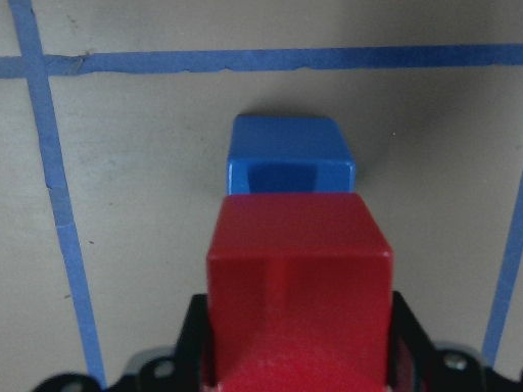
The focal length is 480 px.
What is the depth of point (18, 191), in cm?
23.9
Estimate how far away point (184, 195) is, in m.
0.241
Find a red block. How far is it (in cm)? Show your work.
Position in the image: (299, 261)
Edge pixels: (208, 292), (391, 292)
Apparent size = 391 − 208 = 183 px
Physical size ≈ 5.1 cm
Depth = focal length × physical size ÷ apparent size = 480 × 5.1 ÷ 183 = 13.4 cm
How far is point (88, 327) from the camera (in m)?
0.274
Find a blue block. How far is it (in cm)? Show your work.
Position in the image: (279, 154)
Edge pixels: (229, 155), (350, 155)
Apparent size = 350 − 229 = 121 px
Physical size ≈ 4.7 cm
Depth = focal length × physical size ÷ apparent size = 480 × 4.7 ÷ 121 = 18.6 cm
